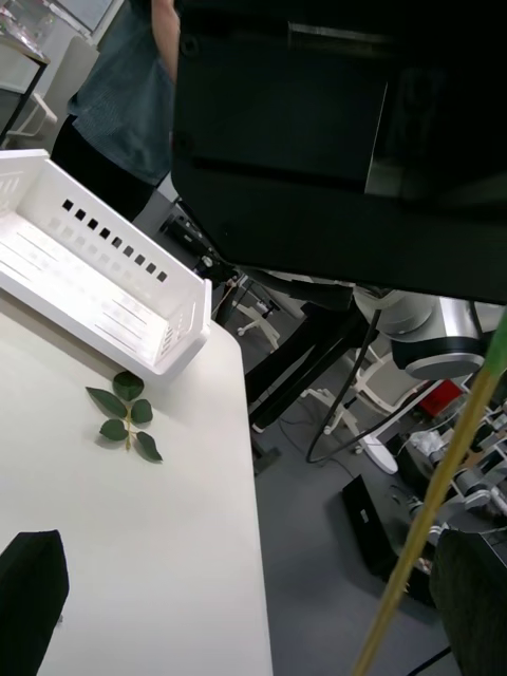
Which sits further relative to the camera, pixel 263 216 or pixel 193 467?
pixel 193 467

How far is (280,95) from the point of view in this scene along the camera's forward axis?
0.262 ft

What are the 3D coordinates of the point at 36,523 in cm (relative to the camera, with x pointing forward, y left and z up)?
(34.1, 17.8, -15.4)

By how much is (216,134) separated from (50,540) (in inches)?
3.87

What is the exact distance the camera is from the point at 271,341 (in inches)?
160.71

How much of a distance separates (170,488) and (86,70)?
1.933 m

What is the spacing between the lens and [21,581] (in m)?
0.083

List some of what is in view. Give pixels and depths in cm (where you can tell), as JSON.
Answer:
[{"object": "green stem", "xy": [428, 523]}, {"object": "leaf sprig", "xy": [126, 414], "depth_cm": 52.1}]

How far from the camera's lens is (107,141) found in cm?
124.2

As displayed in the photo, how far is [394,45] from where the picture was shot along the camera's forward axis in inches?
2.84

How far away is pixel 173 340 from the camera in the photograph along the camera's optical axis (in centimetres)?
67.7

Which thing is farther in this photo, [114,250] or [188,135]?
[114,250]

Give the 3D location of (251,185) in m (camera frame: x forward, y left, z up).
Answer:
(0.088, 0.000, 0.032)

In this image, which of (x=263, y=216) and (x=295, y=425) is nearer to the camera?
(x=263, y=216)

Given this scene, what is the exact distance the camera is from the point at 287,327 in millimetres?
4595

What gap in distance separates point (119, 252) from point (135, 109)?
683 mm

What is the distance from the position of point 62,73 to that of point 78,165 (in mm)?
763

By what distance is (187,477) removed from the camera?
520 mm
